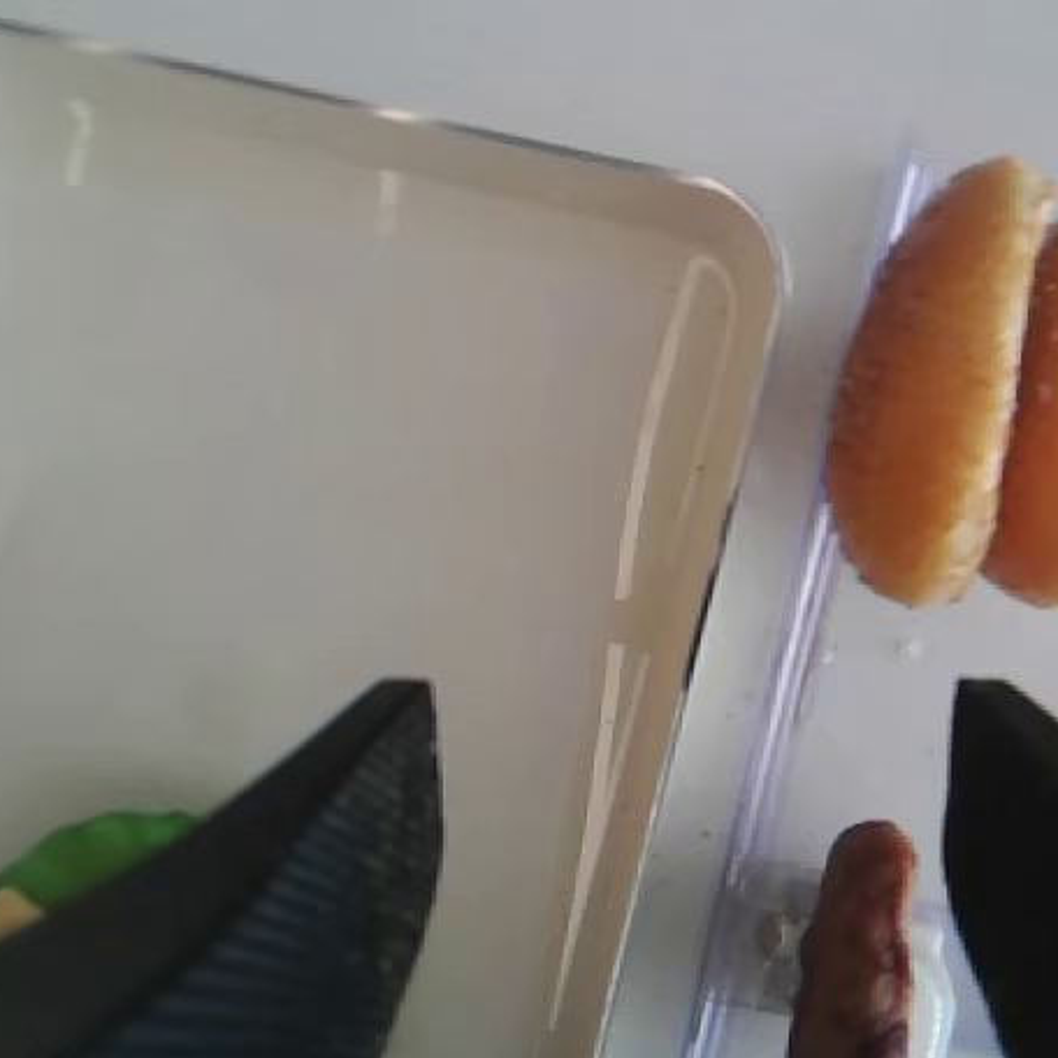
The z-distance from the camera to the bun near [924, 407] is 0.203 meters.
